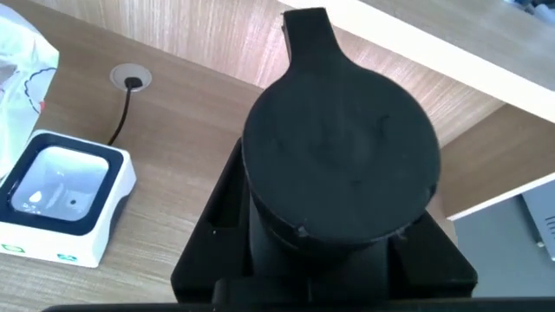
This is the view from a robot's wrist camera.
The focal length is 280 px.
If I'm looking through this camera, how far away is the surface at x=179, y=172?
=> Roughly 14.5 in.
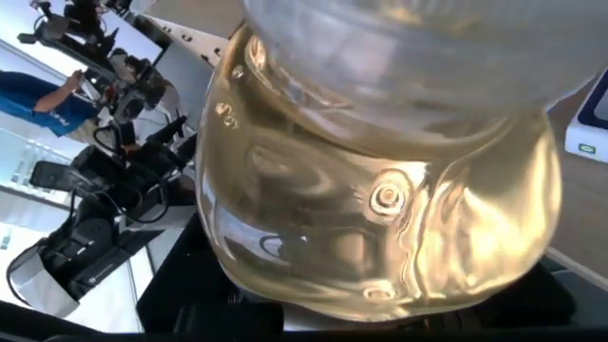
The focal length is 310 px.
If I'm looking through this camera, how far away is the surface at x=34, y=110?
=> Roughly 66.1 in.
